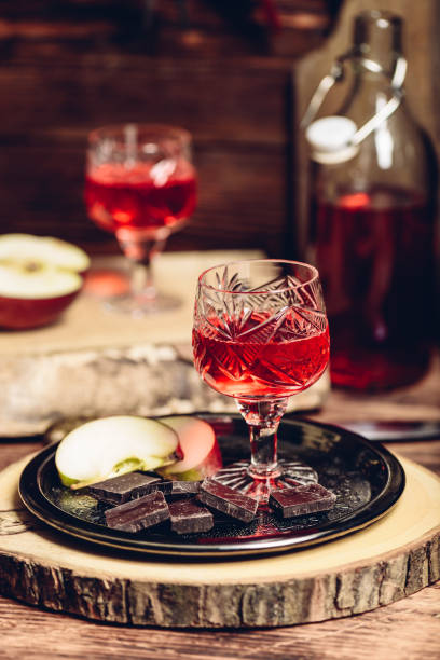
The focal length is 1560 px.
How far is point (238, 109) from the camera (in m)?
1.173
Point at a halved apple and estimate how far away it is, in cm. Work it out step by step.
Position in the image: (113, 449)
Edges: (55, 462), (177, 436)
Span in the image = √((177 - 55)² + (462 - 436)²) = 125 px
Actual span ≈ 6.3 cm
Distance from the camera = focal length · actual span / span in the image = 1560 · 6.3 / 125 = 78.6 cm
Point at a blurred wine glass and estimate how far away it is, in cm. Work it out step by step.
Position in the image: (141, 200)
Edges: (139, 124), (143, 314)
Span in the image = √((143 - 139)² + (314 - 124)²) = 190 px
Actual span ≈ 12.6 cm
Distance from the camera = focal length · actual span / span in the image = 1560 · 12.6 / 190 = 103.5 cm
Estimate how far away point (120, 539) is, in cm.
72.4
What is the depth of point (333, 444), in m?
0.835
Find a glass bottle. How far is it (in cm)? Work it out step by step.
Position in the image: (373, 215)
Edges: (367, 14), (376, 389)
Span in the image = √((376 - 367)² + (389 - 14)²) = 375 px
Actual span ≈ 23.5 cm
Distance from the camera = focal length · actual span / span in the image = 1560 · 23.5 / 375 = 97.8 cm
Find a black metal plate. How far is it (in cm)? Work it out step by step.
Position in the image: (230, 539)
Edges: (29, 510), (401, 478)
Span in the image = √((401 - 29)² + (510 - 478)²) = 373 px
Actual span ≈ 18.3 cm
Distance from the camera = focal length · actual span / span in the image = 1560 · 18.3 / 373 = 76.5 cm
